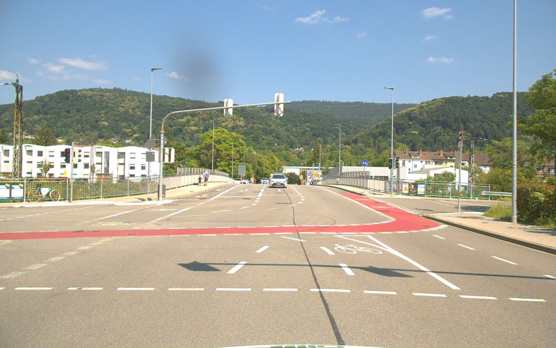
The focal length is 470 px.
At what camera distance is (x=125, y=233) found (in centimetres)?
1259

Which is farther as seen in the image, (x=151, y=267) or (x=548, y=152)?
(x=548, y=152)

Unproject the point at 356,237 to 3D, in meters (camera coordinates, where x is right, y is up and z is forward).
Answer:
(1.96, -1.69, 12.49)

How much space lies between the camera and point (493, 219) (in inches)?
732

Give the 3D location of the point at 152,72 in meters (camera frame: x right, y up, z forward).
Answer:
(-10.02, 7.22, 36.07)

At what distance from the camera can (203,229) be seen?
44.6ft

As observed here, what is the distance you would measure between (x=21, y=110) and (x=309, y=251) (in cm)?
3267

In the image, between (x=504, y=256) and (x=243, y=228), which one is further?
(x=243, y=228)

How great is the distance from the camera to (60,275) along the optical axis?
7.20 meters

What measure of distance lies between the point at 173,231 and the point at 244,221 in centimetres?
348

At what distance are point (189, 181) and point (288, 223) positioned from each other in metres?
34.7

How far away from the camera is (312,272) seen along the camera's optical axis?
24.8 ft

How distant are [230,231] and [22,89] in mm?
28918

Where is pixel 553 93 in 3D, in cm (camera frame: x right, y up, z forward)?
(1378, 377, 2380)

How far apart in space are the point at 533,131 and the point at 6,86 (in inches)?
1345

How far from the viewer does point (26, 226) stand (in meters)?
14.5

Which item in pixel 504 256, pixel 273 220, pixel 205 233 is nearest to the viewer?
pixel 504 256

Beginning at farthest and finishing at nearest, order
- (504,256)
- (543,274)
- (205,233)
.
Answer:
(205,233) → (504,256) → (543,274)

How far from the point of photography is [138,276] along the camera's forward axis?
7.19 meters

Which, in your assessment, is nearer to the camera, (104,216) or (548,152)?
(104,216)

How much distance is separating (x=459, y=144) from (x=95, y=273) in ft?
69.5

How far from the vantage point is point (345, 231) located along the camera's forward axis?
1384 centimetres

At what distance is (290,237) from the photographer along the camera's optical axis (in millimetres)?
12043
